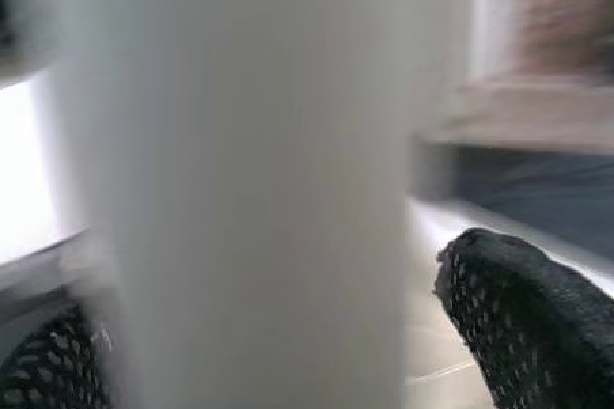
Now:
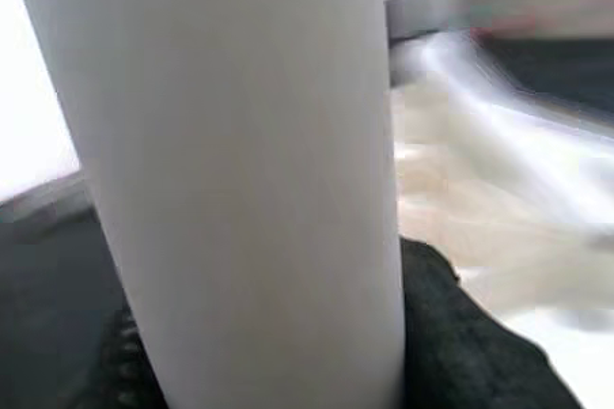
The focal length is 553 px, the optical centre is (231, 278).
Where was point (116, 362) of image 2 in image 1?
on the gripper
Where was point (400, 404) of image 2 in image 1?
on the gripper
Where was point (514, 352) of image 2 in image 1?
on the gripper
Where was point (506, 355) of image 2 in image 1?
on the gripper
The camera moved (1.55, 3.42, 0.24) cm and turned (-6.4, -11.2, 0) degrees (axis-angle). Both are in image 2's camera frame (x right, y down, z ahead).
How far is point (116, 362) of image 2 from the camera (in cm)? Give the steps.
Same point in image 1: it moves with the camera, so can't triangulate
Estimated depth ≈ 7.0 cm
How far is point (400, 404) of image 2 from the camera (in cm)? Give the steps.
Same point in image 1: it moves with the camera, so can't triangulate
Estimated depth ≈ 6.9 cm
